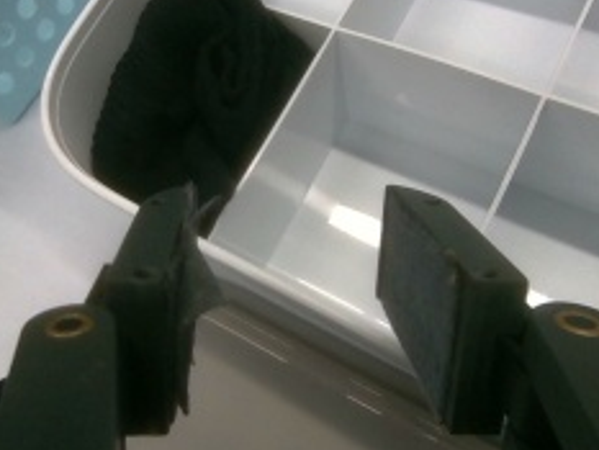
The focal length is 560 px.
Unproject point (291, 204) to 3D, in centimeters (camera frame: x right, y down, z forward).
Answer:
(-0.3, -0.7, 19.6)

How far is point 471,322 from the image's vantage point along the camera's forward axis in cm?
7.3

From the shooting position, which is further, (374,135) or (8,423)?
(374,135)

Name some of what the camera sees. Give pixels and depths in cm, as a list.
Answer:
- black sock (191, 78): 16.4 cm
- white divided tray (451, 11): 22.5 cm

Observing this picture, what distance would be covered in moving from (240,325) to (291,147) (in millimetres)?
64

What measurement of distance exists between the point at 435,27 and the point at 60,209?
0.17 metres

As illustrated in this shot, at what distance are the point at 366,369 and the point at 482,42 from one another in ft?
0.43

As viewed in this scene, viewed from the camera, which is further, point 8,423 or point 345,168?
point 345,168

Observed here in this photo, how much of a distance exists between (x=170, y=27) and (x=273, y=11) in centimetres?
3.3

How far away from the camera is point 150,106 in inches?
6.35

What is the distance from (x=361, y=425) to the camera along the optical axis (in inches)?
7.04

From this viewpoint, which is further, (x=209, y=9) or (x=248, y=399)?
(x=248, y=399)

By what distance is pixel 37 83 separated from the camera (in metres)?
0.24

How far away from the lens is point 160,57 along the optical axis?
16.1 cm

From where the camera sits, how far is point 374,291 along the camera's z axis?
193 mm

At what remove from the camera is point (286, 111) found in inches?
6.22

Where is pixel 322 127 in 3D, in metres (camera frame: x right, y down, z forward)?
(0.007, -0.033, 0.191)

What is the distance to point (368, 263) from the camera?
0.20 metres
